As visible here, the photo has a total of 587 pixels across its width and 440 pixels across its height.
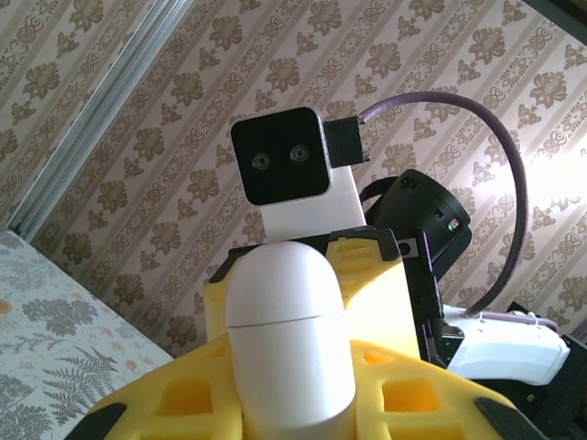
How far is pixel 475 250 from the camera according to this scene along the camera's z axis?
2.438 feet

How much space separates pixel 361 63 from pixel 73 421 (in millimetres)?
739

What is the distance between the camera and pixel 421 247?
7.11 inches

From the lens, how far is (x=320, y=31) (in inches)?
29.23

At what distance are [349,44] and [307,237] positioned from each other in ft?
2.180

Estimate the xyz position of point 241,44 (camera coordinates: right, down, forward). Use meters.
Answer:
(-0.104, -0.349, 0.756)

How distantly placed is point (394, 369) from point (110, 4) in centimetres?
76.9

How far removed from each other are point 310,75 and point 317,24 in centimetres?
10.0

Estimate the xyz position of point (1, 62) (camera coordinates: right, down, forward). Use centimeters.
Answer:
(-42.2, -22.7, 54.8)

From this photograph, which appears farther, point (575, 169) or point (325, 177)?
point (575, 169)

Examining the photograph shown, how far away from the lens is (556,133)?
2.352 ft

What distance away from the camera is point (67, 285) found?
71.3 centimetres

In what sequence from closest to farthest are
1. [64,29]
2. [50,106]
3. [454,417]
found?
[454,417], [64,29], [50,106]

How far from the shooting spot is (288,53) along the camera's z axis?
75.0 cm

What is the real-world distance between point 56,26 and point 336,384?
718mm

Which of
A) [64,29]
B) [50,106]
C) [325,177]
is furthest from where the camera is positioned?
[50,106]

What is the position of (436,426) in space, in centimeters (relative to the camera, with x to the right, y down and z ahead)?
(2.1, 3.1, 5.8)

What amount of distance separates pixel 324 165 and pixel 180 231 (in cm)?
66.1

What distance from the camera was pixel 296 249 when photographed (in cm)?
7.4

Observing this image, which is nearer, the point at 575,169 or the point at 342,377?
the point at 342,377

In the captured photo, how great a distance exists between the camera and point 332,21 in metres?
0.740

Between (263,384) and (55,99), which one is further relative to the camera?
(55,99)

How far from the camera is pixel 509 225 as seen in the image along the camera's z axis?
73.4cm
